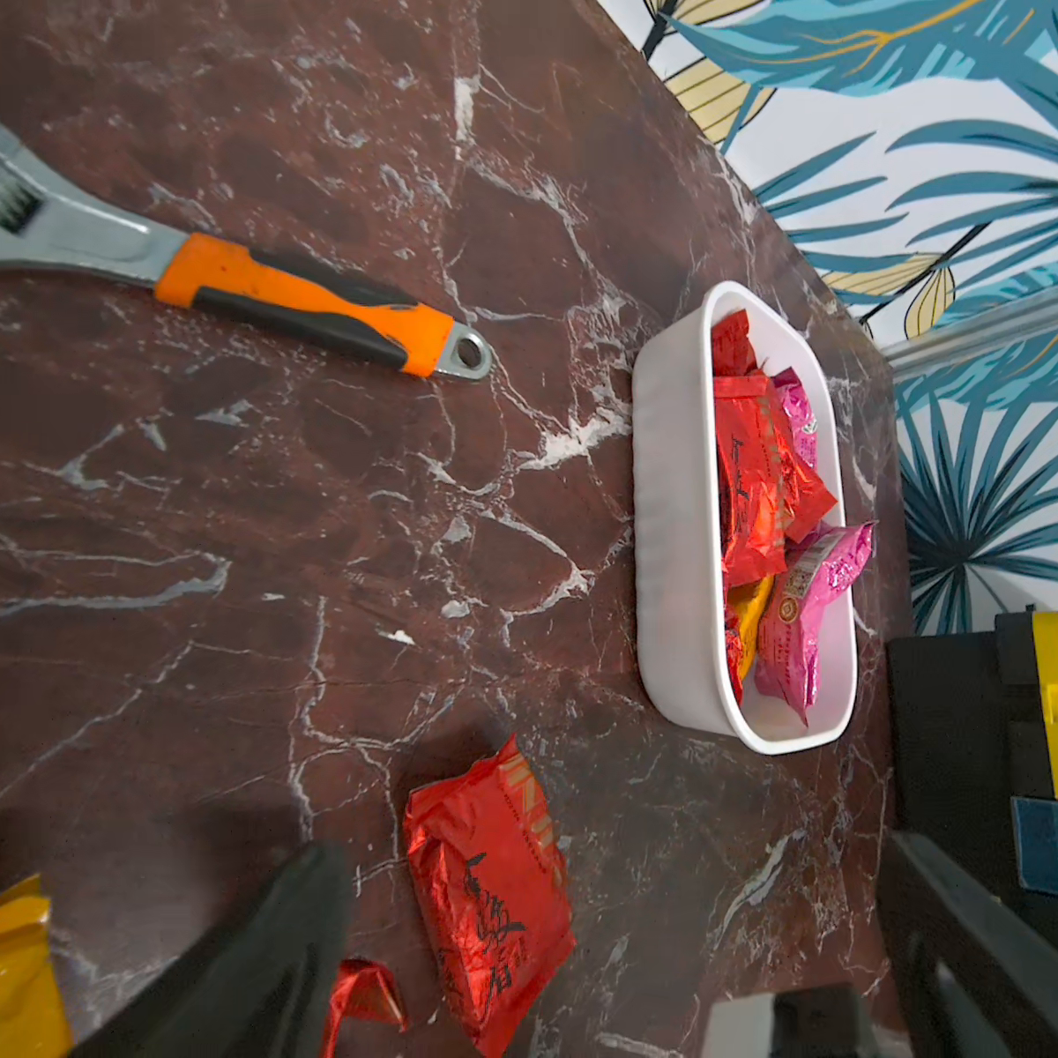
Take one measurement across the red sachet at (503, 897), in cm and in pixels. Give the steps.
Real span ≈ 5.4 cm
Edge pixels: (425, 921), (564, 880)
Apparent span = √((564 − 425)² + (921 − 880)²) = 145 px
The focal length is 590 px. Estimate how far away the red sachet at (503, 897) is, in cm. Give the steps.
Depth = focal length × real span / apparent span = 590 × 5.4 / 145 = 22.0 cm
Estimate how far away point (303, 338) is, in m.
0.21
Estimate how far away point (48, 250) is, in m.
0.16
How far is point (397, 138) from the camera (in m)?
0.27
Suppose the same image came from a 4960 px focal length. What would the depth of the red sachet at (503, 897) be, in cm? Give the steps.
Depth = focal length × real span / apparent span = 4960 × 5.4 / 145 = 184.7 cm
